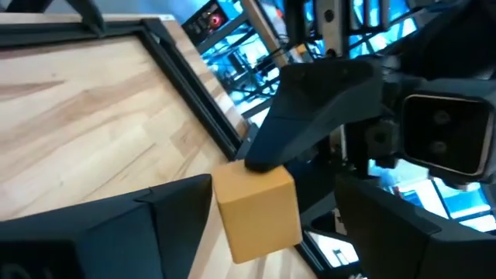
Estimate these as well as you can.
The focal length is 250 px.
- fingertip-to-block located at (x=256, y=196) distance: 1.9 cm
